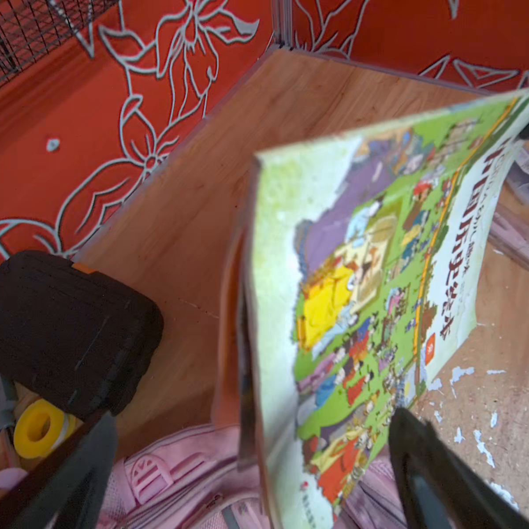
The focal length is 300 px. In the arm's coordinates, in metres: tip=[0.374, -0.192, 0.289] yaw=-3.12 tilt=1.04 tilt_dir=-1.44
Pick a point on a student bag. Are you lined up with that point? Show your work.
Student bag: pixel (187, 481)
Spot straight below the gripper: (247, 426)
Offset right in the picture ≈ -0.100 m
Offset up in the picture ≈ -0.026 m
Picture right, in the arm's axes = (cos(yaw), sin(yaw)) = (cos(-3.12), sin(-3.12)) = (-1.000, -0.022)
Picture up, in the arm's axes = (-sin(yaw), cos(yaw)) = (0.022, -1.000)
Move = offset right × picture right + offset up × picture up = -0.100 × (-1.000, -0.022) + (-0.026) × (0.022, -1.000) = (0.099, 0.028) m
New position = tip + move = (0.374, -0.192) + (0.099, 0.028) = (0.473, -0.164) m
Distance to move = √(0.099² + 0.028²) = 0.103 m
Lined up (within 0.02 m)? 0.103 ≥ 0.02, so no
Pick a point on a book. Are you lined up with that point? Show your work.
Book: pixel (370, 298)
Spot straight below the gripper: (247, 426)
Offset right in the picture ≈ 0.050 m
Offset up in the picture ≈ 0.044 m
Picture right, in the arm's axes = (cos(yaw), sin(yaw)) = (cos(-3.12), sin(-3.12)) = (-1.000, -0.022)
Picture up, in the arm's axes = (-sin(yaw), cos(yaw)) = (0.022, -1.000)
Move = offset right × picture right + offset up × picture up = 0.050 × (-1.000, -0.022) + 0.044 × (0.022, -1.000) = (-0.049, -0.045) m
New position = tip + move = (0.374, -0.192) + (-0.049, -0.045) = (0.325, -0.237) m
Distance to move = √((-0.049)² + (-0.045)²) = 0.067 m
Lined up (within 0.02 m)? 0.067 ≥ 0.02, so no
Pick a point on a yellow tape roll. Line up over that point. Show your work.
Yellow tape roll: pixel (39, 428)
Spot straight below the gripper: (247, 426)
Offset right in the picture ≈ -0.291 m
Offset up in the picture ≈ 0.020 m
Picture right, in the arm's axes = (cos(yaw), sin(yaw)) = (cos(-3.12), sin(-3.12)) = (-1.000, -0.022)
Picture up, in the arm's axes = (-sin(yaw), cos(yaw)) = (0.022, -1.000)
Move = offset right × picture right + offset up × picture up = -0.291 × (-1.000, -0.022) + 0.020 × (0.022, -1.000) = (0.291, -0.014) m
New position = tip + move = (0.374, -0.192) + (0.291, -0.014) = (0.665, -0.206) m
Distance to move = √(0.291² + (-0.014)²) = 0.291 m
Lined up already (within 0.02 m)? 0.291 ≥ 0.02, so no
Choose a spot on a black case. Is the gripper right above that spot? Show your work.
Black case: pixel (59, 325)
Spot straight below the gripper: (247, 426)
Offset right in the picture ≈ -0.264 m
Offset up in the picture ≈ 0.120 m
Picture right, in the arm's axes = (cos(yaw), sin(yaw)) = (cos(-3.12), sin(-3.12)) = (-1.000, -0.022)
Picture up, in the arm's axes = (-sin(yaw), cos(yaw)) = (0.022, -1.000)
Move = offset right × picture right + offset up × picture up = -0.264 × (-1.000, -0.022) + 0.120 × (0.022, -1.000) = (0.267, -0.114) m
New position = tip + move = (0.374, -0.192) + (0.267, -0.114) = (0.641, -0.306) m
Distance to move = √(0.267² + (-0.114)²) = 0.290 m
Lined up (within 0.02 m)? 0.290 ≥ 0.02, so no
